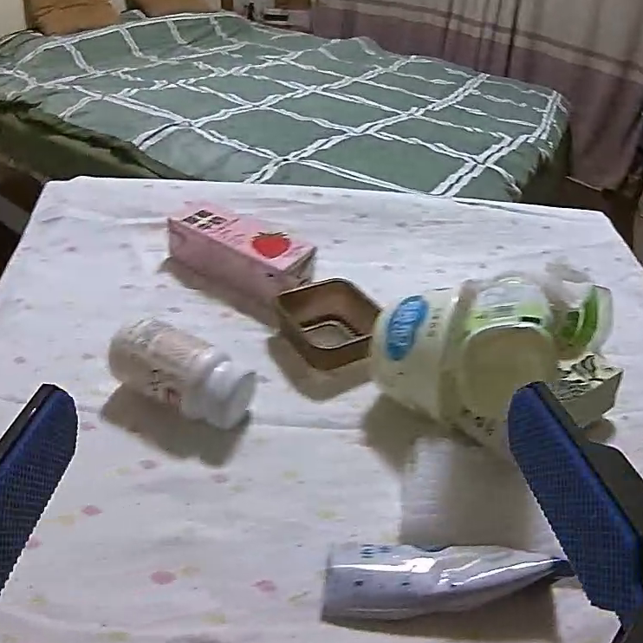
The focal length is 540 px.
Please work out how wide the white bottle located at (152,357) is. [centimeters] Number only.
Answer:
4.4
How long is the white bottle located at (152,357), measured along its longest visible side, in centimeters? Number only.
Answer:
9.1
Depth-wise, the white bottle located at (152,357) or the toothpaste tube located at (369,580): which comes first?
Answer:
toothpaste tube
